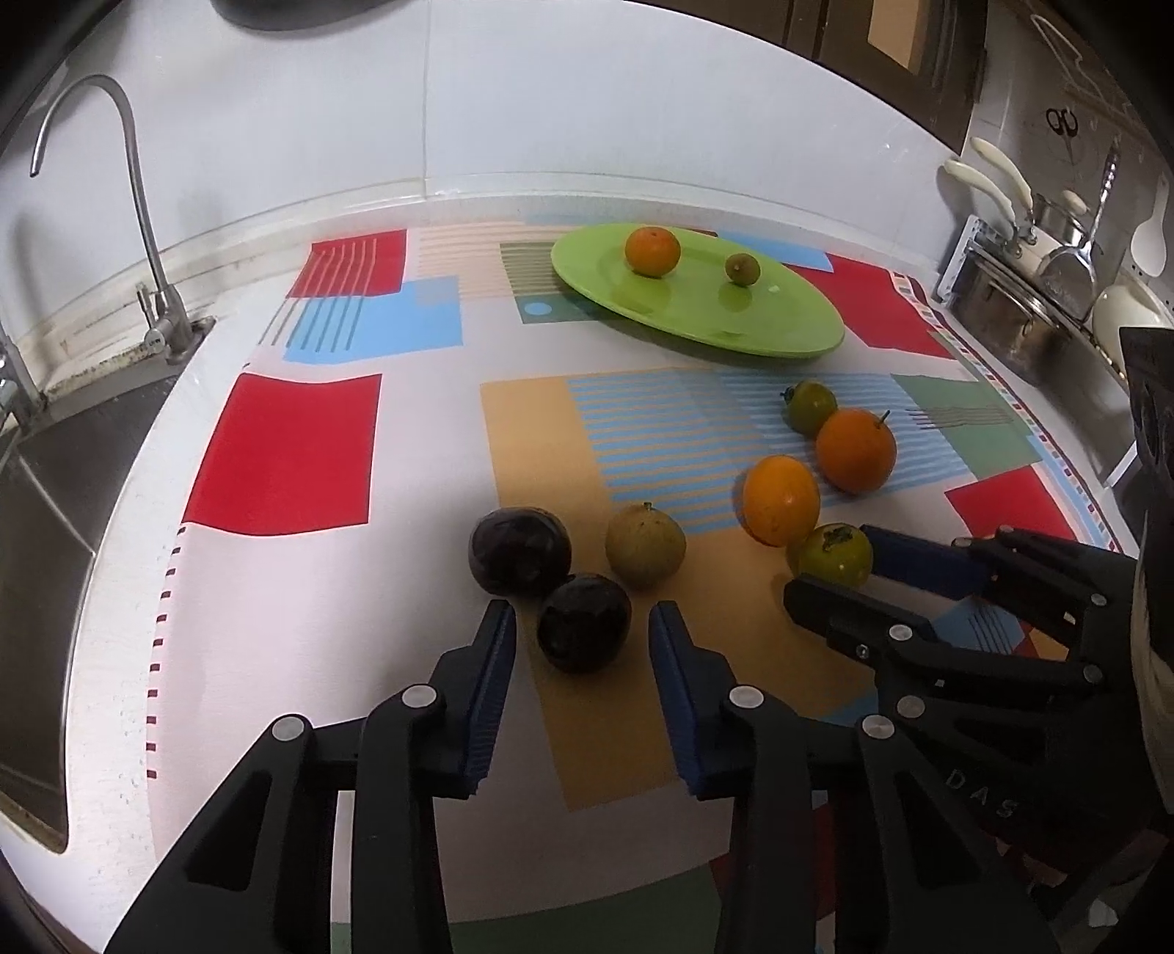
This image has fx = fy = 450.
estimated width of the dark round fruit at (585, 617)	2.3 centimeters
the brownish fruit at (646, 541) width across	2.5 centimeters
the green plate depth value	29.0 centimeters
